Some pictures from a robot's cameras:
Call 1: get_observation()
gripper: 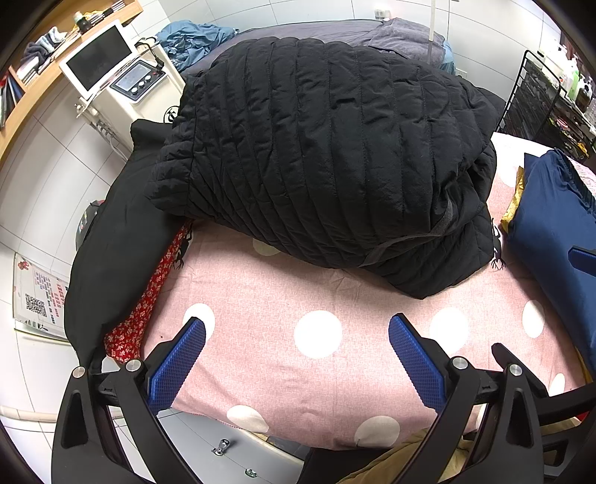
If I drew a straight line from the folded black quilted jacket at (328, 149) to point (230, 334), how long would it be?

8.9 inches.

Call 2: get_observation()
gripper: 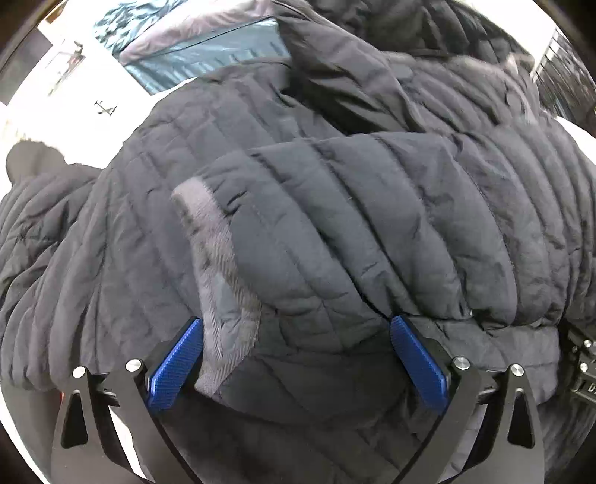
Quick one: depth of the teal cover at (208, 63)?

28.1 inches.

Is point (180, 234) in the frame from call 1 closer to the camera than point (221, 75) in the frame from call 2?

No.

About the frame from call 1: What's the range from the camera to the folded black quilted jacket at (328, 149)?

4.7 inches.

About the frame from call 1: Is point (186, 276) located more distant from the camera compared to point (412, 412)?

Yes.

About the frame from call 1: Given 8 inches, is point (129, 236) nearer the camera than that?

No.

